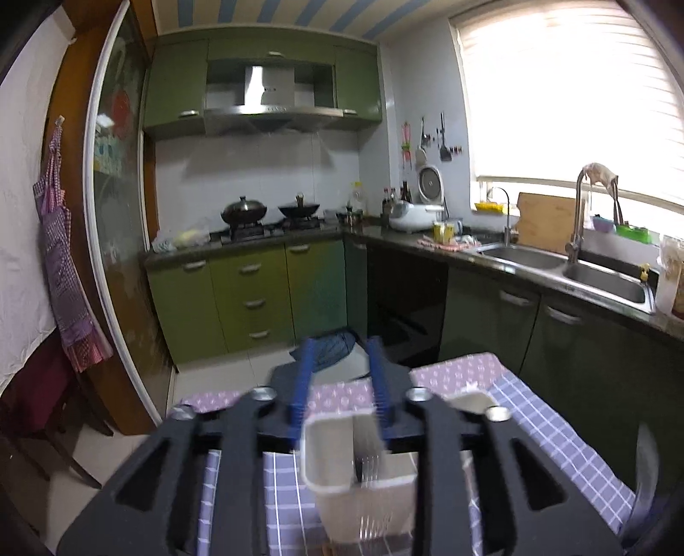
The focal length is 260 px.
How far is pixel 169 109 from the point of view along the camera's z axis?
3.738 ft

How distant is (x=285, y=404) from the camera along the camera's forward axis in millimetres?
76

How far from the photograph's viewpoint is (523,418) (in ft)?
0.93

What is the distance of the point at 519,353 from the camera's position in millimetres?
697

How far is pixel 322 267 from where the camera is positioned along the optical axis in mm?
1714

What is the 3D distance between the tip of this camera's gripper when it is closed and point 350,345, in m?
1.75

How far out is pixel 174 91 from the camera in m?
1.11

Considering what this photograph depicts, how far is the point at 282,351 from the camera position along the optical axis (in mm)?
1769

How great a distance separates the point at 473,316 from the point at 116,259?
5.005 feet

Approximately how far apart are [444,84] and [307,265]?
154.4cm

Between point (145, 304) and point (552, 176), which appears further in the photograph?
point (145, 304)

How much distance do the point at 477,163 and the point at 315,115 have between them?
1093 mm

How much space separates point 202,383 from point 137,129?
166.9cm

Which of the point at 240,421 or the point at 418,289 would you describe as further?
the point at 418,289

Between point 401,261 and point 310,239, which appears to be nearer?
point 401,261

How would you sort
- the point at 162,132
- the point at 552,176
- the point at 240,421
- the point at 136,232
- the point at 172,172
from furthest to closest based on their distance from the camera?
the point at 172,172 > the point at 162,132 > the point at 136,232 > the point at 552,176 > the point at 240,421

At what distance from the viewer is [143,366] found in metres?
0.97

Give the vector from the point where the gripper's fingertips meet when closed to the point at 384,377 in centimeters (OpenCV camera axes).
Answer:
(1.6, 0.0, -4.3)

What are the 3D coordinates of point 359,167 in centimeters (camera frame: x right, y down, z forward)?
(18.3, -101.6, 221.7)

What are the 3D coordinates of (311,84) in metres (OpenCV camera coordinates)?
(-0.244, -1.701, 1.823)

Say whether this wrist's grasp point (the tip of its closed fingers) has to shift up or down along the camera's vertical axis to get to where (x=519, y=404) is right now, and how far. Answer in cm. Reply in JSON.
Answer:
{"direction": "down", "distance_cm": 16.5}

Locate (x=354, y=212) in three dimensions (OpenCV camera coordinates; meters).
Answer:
(0.114, -0.506, 1.933)

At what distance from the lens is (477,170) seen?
1309 millimetres

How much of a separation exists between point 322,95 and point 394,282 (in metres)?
1.60

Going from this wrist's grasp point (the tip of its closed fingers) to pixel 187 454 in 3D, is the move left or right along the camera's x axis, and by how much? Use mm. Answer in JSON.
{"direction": "left", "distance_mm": 41}

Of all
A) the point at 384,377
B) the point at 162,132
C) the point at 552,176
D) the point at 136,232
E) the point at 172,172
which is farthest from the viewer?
the point at 172,172

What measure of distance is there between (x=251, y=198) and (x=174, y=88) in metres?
1.07
